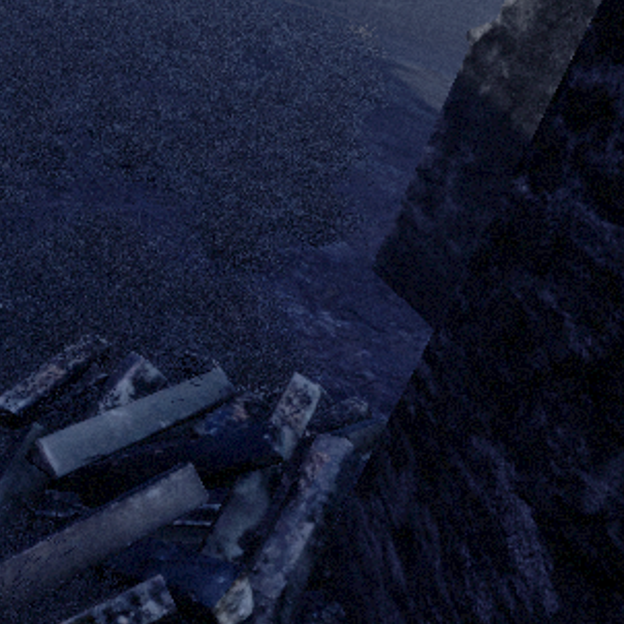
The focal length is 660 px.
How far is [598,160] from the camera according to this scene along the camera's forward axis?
1995mm

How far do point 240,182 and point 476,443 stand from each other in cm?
499

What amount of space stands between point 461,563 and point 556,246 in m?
1.12

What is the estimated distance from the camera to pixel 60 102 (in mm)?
6830

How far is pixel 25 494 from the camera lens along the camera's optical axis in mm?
2950

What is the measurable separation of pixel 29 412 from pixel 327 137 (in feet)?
20.0

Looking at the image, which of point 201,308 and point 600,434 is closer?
point 600,434

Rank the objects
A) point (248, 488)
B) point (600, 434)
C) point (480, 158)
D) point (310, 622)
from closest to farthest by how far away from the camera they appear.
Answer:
point (600, 434) < point (310, 622) < point (248, 488) < point (480, 158)

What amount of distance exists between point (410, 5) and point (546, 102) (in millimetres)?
17658

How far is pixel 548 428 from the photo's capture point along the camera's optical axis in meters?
2.00

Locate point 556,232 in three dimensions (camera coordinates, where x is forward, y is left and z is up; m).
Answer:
(2.10, -0.75, 0.23)

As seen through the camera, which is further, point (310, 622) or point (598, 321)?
point (310, 622)

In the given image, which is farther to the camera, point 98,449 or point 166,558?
point 98,449

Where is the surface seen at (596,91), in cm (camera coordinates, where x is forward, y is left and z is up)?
(205, -82, 62)

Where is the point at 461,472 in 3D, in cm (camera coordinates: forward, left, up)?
(235, -54, -59)

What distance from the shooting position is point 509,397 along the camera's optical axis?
218 centimetres

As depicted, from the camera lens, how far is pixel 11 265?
14.1 feet

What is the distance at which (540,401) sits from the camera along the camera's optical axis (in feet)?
6.72

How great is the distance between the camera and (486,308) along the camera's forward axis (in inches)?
93.1

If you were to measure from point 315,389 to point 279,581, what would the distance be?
1.24 meters

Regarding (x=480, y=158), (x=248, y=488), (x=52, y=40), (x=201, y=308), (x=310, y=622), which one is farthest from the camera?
(x=52, y=40)

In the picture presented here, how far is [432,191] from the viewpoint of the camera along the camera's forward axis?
6.10 metres

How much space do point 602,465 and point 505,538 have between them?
466mm
